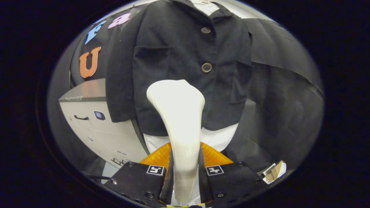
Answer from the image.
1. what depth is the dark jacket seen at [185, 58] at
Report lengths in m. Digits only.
0.177
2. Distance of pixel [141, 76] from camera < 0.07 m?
No
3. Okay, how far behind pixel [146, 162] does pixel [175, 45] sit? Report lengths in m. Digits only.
0.088
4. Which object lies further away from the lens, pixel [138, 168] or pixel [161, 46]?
pixel [161, 46]
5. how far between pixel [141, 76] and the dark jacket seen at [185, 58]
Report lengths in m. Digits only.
0.102
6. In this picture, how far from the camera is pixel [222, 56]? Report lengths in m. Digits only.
0.196
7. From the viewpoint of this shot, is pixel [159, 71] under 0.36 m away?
Yes
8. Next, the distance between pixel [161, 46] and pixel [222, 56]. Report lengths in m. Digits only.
0.151
